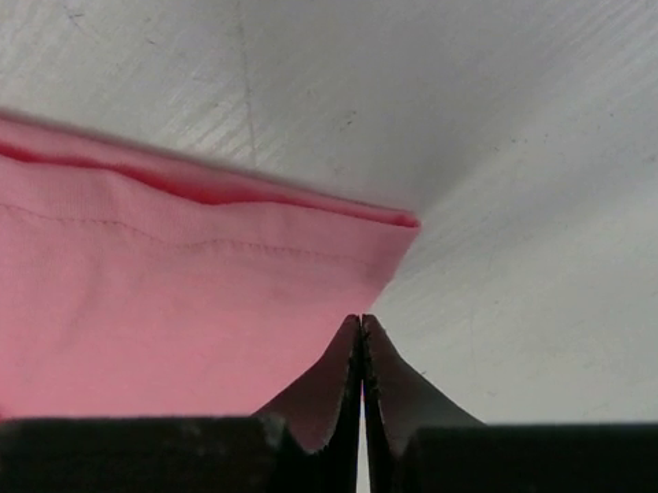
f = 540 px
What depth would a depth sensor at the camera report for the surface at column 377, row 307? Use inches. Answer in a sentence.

The camera is 7 inches from the surface at column 377, row 307.

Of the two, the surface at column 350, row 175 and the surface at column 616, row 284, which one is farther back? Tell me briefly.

The surface at column 616, row 284, I'd say.

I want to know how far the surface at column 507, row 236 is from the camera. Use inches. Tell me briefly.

6 inches or so.

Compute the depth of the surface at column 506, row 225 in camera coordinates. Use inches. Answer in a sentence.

It's roughly 6 inches from the lens.

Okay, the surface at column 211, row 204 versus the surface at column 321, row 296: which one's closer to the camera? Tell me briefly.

Looks like the surface at column 211, row 204.

